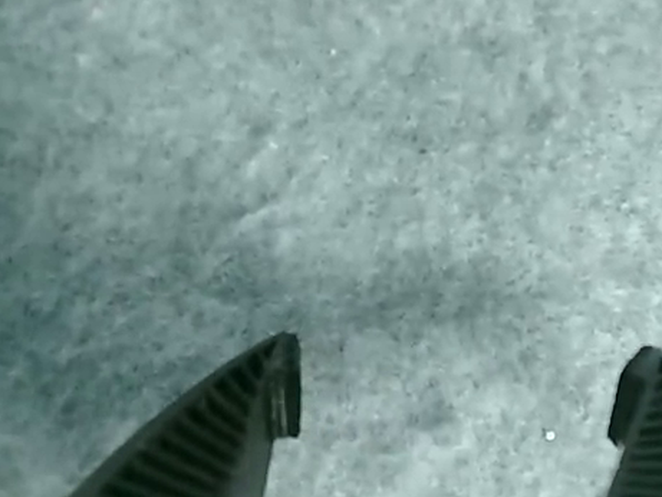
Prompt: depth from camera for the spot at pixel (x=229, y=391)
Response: I'd estimate 0.106 metres.

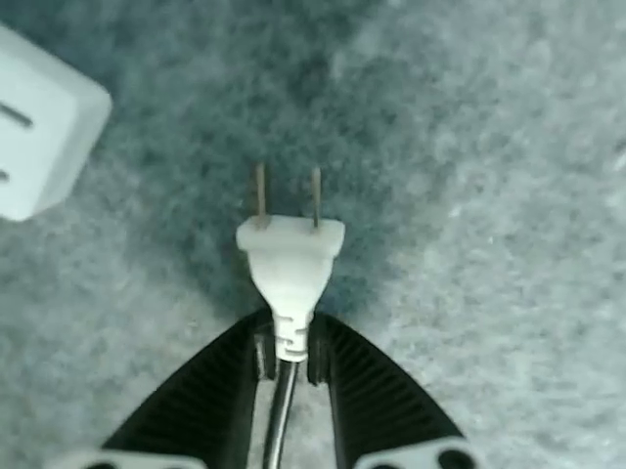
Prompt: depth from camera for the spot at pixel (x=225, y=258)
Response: I'd estimate 0.123 metres.

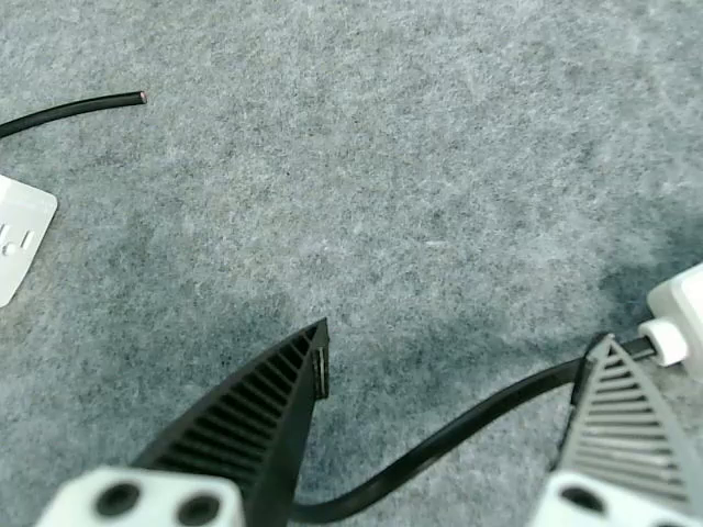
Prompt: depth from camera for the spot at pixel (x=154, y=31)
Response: I'd estimate 0.219 metres.

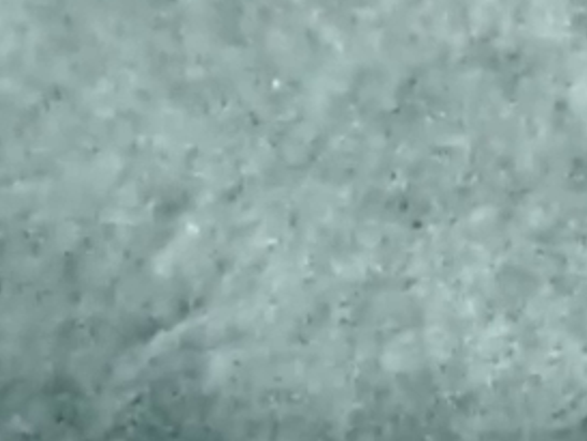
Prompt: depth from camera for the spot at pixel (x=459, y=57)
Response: I'd estimate 0.150 metres.

